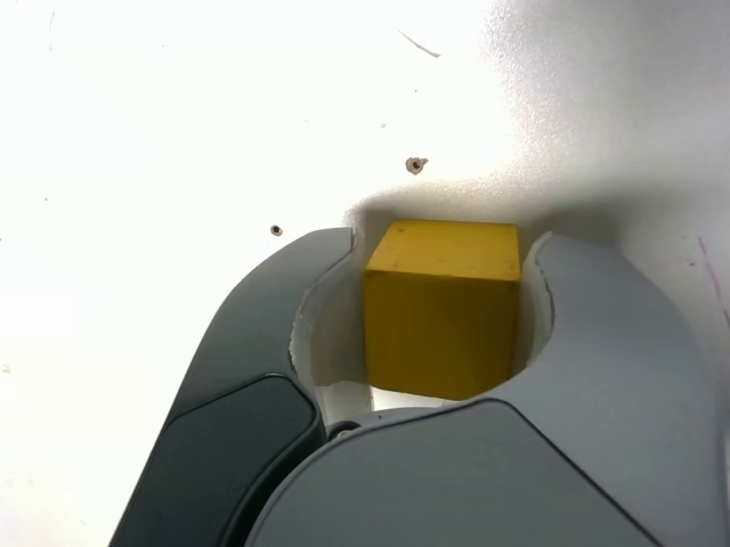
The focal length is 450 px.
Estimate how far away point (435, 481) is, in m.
0.053
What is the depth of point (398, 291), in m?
0.115
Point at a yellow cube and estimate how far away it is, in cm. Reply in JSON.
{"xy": [441, 279], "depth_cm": 11.1}
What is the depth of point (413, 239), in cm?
13.0
